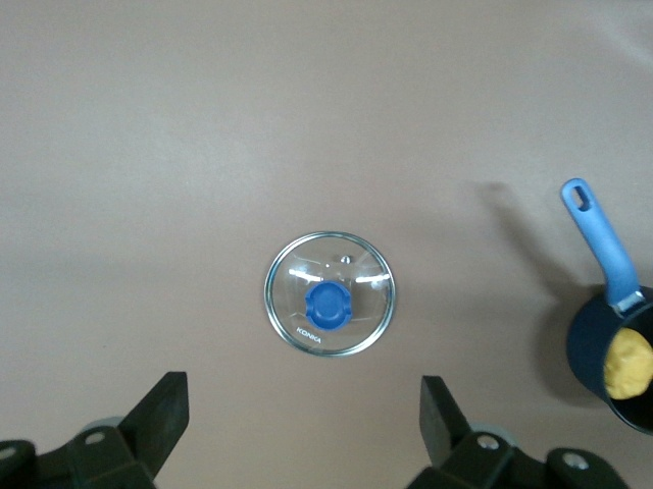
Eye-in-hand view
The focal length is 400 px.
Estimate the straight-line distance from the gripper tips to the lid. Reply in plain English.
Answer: approx 31.1 centimeters
